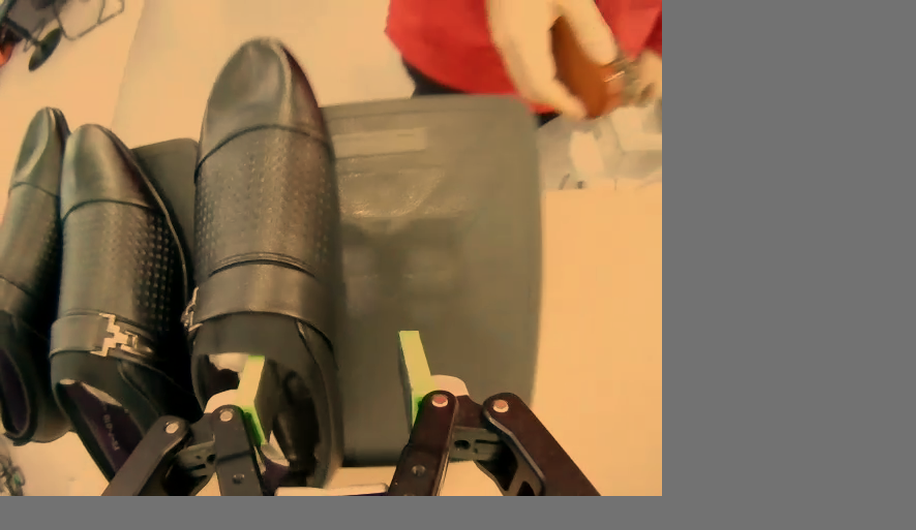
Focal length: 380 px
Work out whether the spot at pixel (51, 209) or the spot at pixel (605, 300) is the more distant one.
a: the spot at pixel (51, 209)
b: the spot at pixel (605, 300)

b

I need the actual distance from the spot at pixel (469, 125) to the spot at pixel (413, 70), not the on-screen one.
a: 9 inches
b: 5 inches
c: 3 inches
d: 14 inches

d

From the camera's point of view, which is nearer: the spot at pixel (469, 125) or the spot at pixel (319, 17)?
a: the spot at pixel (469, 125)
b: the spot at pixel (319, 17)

a

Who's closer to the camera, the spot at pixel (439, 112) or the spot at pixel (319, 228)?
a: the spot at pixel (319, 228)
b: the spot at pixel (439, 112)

a

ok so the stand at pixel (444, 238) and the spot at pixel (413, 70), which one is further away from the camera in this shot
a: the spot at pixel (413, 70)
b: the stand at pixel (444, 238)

a

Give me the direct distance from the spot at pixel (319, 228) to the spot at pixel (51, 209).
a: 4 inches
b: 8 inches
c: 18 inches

b

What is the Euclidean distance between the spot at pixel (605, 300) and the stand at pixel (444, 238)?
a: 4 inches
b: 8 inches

b

